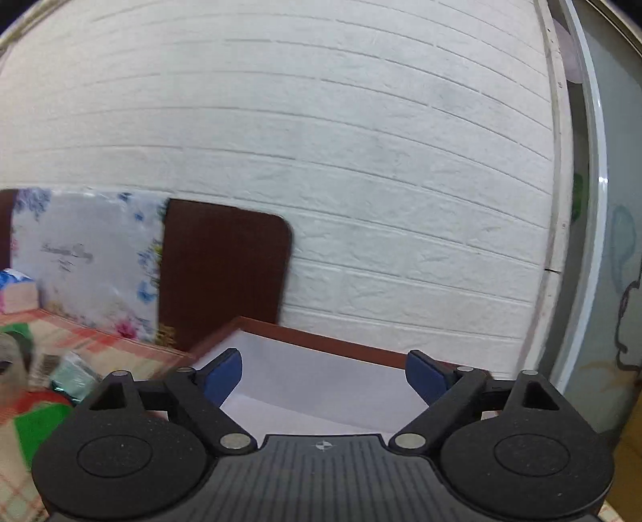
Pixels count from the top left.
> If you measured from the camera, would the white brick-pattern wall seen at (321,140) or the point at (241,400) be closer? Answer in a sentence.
Between the white brick-pattern wall seen at (321,140) and the point at (241,400), the lens is nearest to the point at (241,400).
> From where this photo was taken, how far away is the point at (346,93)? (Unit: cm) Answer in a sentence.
The z-distance from the camera to the point at (346,93) is 40.8 cm.
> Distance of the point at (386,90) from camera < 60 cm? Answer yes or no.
yes
